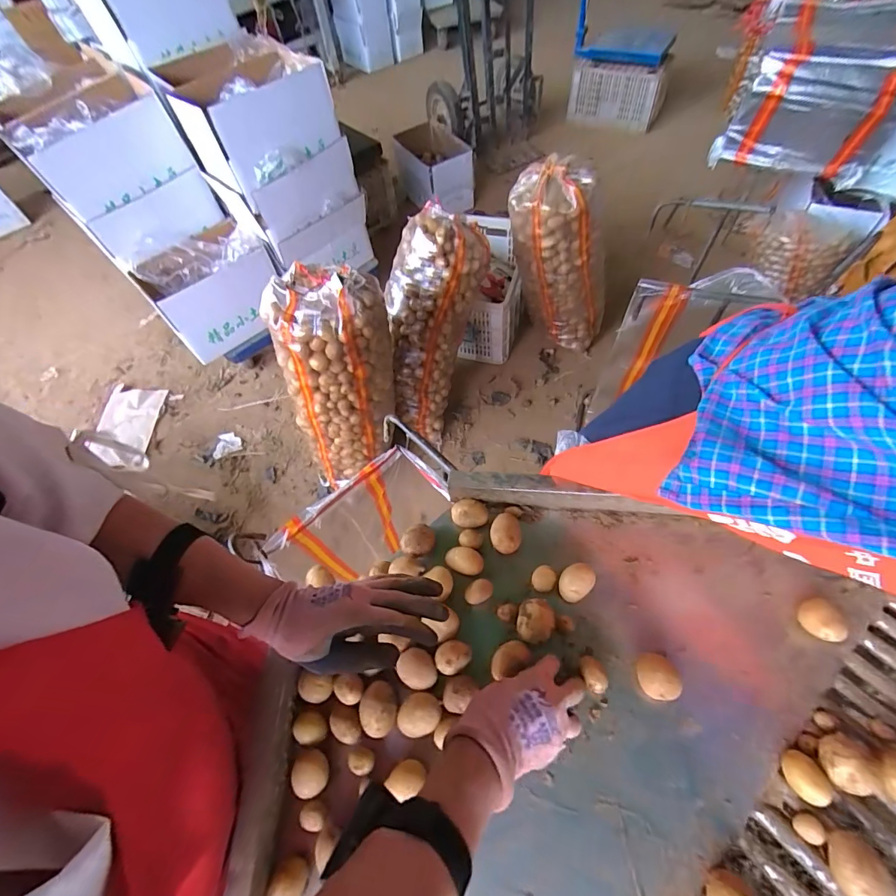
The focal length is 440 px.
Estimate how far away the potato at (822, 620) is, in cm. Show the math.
Edge pixels: (801, 602), (844, 641)
Physical size: about 6.2 cm
Size in pixels = sqrt((844 - 801)^2 + (641 - 602)^2) = 58 px
Distance from the camera = focal length * physical size / size in pixels = 440 * 6.2 / 58 = 47.0 cm
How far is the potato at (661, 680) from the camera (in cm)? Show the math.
Edge pixels: (658, 653), (658, 702)
Physical size: about 5.1 cm
Size in pixels = 702 - 653 = 49 px
Distance from the camera = focal length * physical size / size in pixels = 440 * 5.1 / 49 = 45.8 cm
